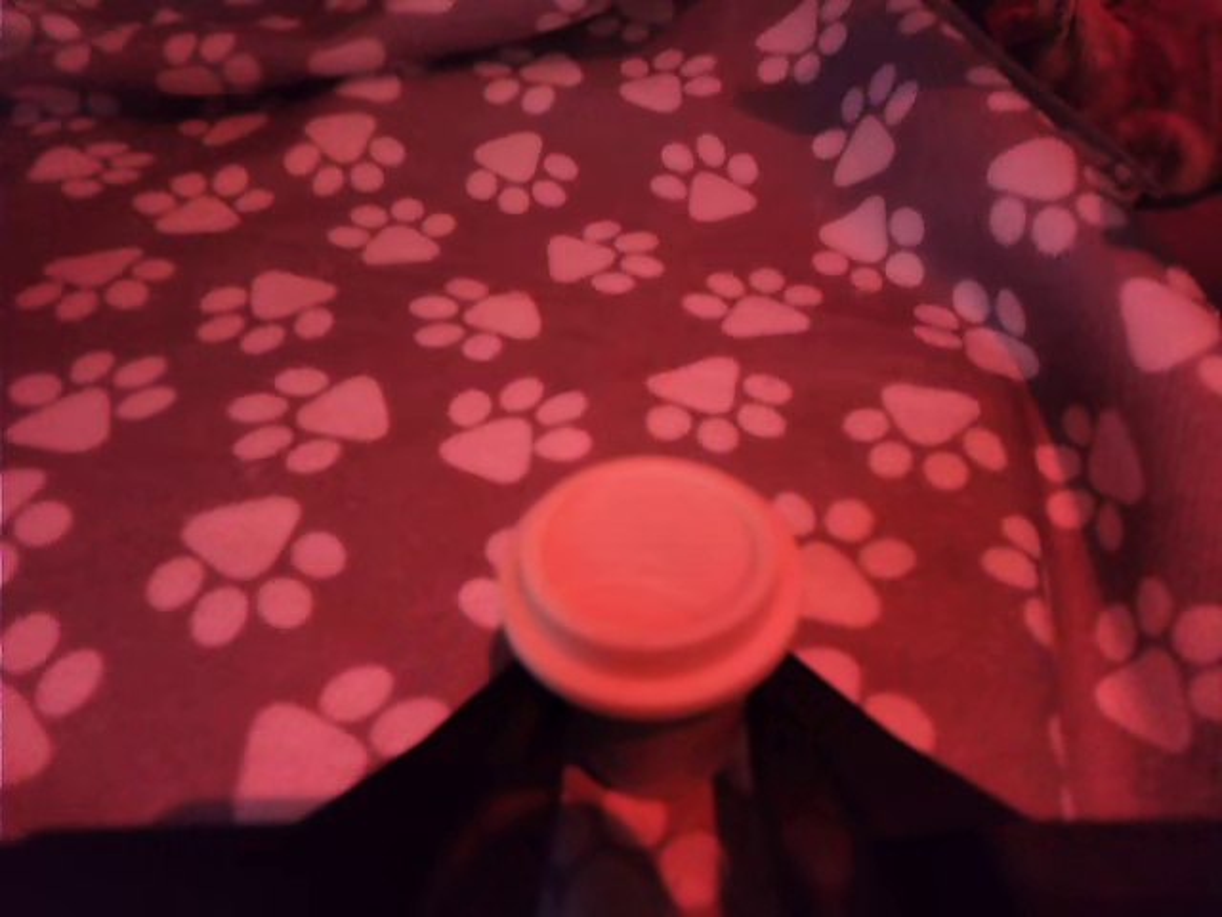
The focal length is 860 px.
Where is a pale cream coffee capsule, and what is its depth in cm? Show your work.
Pixel: (653, 568)
Edge pixels: (501, 587), (799, 587)
Apparent size = 799 - 501 = 298 px
True size ≈ 3.5 cm
Depth = focal length * true size / apparent size = 860 * 3.5 / 298 = 10.1 cm
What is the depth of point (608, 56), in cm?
27.2
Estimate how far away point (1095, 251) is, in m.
0.186
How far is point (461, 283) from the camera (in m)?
0.219
